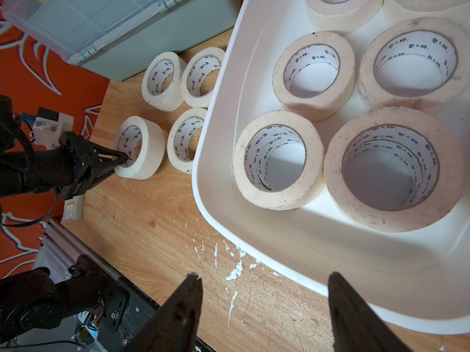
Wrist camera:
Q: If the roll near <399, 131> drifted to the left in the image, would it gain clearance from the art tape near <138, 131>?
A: no
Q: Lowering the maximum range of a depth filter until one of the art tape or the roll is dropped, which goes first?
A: the art tape
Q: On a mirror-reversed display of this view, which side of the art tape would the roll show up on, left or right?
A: left
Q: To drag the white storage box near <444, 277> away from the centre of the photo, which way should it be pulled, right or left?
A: right
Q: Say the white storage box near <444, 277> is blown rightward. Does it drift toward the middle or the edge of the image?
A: the edge
